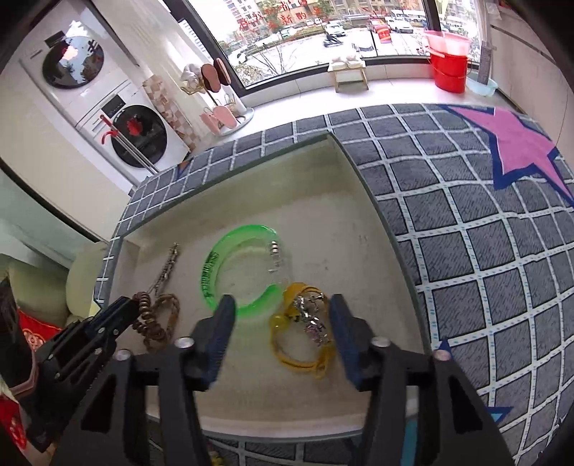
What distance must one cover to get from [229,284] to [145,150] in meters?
1.557

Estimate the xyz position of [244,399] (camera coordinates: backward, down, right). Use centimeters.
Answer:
(-12.5, 10.8, -2.6)

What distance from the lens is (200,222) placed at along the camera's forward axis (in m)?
0.224

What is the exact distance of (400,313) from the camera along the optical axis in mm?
114

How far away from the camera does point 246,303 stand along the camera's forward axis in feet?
0.529

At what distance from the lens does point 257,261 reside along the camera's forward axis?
0.175 m

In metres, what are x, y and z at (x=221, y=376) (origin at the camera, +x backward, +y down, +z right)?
(-0.139, 0.099, -0.045)

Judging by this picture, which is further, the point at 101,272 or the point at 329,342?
the point at 101,272

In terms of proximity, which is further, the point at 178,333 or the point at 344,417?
the point at 178,333

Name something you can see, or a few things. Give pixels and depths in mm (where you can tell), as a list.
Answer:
- tray [359, 222]: 158 mm
- yellow ring [298, 344]
- sparkly charm [312, 323]: 123 mm

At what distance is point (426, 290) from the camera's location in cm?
11.8

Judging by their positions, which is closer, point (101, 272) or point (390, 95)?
point (101, 272)

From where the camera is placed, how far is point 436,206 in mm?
139

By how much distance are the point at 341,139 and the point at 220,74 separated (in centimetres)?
155.0

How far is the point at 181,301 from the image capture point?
187mm

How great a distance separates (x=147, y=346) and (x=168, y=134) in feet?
5.726

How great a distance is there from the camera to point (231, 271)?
18.1 cm

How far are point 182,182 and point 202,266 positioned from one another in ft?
0.570
